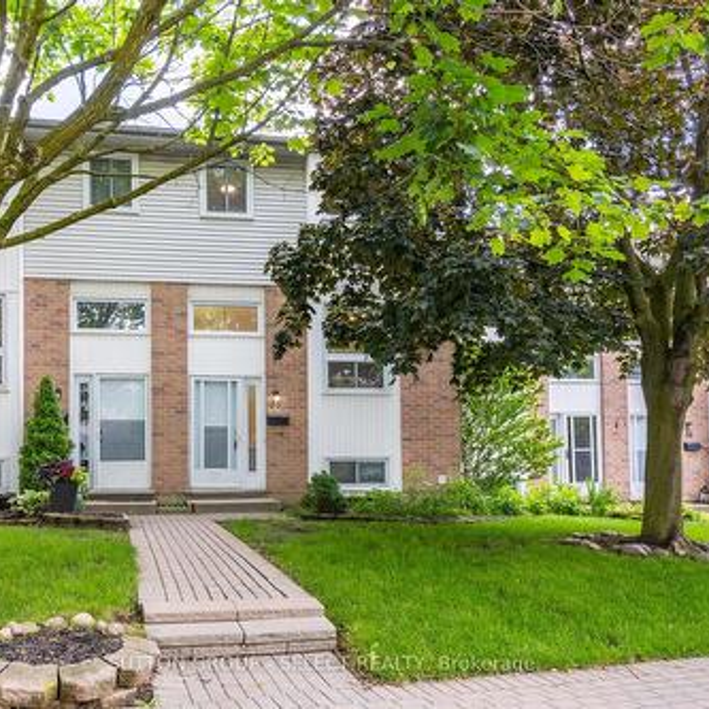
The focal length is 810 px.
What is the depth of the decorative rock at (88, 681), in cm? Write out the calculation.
Opposite edges: (59, 681), (116, 681)
Real span ~ 34.2 cm
Apparent span = 116 - 59 = 57 px
Depth = focal length * real span / apparent span = 810 * 34.2 / 57 = 486.0 cm
